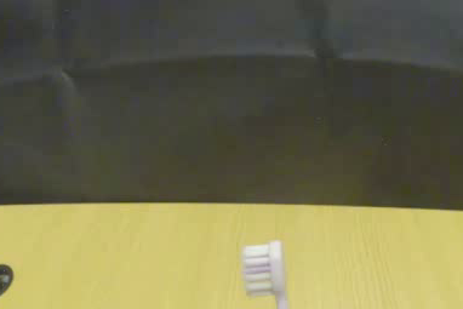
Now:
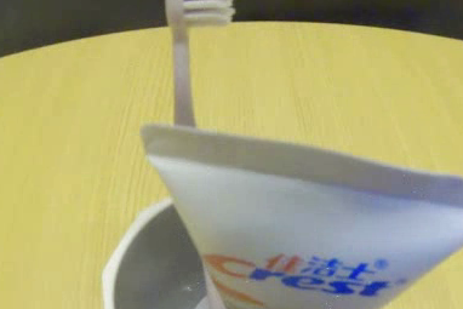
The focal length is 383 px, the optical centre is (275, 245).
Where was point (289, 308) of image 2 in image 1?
moved
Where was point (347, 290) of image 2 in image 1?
moved
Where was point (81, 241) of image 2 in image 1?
out of view
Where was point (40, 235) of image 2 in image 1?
out of view
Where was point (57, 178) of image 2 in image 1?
out of view
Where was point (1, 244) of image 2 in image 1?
out of view
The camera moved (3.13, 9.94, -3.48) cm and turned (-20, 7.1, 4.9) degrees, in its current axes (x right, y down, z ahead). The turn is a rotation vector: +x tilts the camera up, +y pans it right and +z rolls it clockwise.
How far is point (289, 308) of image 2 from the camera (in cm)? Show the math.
Match in image 1: it moved, so can't triangulate
Estimated depth ≈ 7.5 cm
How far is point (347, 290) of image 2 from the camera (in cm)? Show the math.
Match in image 1: it moved, so can't triangulate
Estimated depth ≈ 6.5 cm
